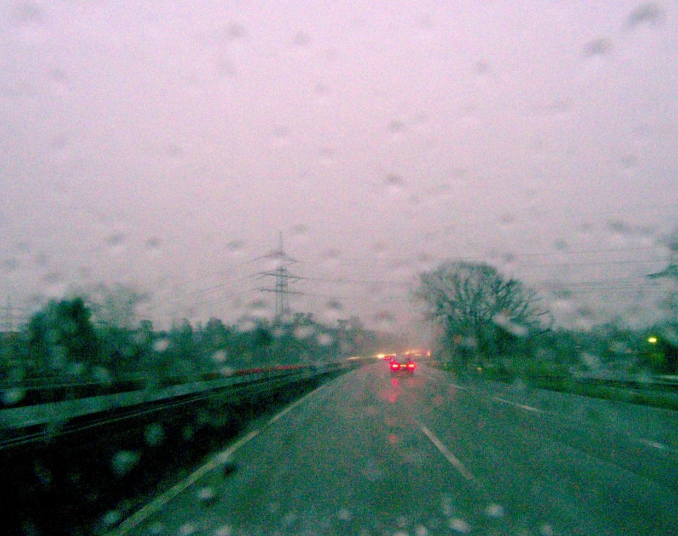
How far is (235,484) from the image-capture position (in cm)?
622

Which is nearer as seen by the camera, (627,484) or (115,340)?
(627,484)

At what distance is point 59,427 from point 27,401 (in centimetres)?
149

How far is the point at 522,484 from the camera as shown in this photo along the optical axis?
6045mm

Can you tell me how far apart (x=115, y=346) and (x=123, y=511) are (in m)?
44.0

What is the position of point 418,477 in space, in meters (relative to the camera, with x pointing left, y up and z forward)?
(-0.99, -2.61, 6.39)

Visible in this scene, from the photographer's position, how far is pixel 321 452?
821 centimetres

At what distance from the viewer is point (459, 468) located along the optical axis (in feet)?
23.2

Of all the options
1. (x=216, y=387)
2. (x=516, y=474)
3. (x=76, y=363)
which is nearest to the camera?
(x=516, y=474)

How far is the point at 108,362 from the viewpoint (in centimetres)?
4525

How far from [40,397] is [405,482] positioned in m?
4.32

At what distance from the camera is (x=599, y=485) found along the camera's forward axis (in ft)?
19.6

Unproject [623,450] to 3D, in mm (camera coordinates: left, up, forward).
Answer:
(-4664, -2947, 8342)

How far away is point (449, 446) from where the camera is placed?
8.70m

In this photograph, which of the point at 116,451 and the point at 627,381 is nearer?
the point at 116,451

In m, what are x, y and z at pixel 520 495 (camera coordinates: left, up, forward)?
(-2.01, -2.50, 5.59)

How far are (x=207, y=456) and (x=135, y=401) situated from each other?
1.52 meters

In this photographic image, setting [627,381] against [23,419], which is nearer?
[23,419]

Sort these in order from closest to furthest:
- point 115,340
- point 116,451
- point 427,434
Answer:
point 116,451 → point 427,434 → point 115,340

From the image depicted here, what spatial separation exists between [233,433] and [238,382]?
5728 millimetres

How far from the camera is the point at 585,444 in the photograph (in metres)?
8.97

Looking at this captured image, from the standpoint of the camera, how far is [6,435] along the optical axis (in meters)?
6.02

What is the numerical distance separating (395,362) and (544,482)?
119ft
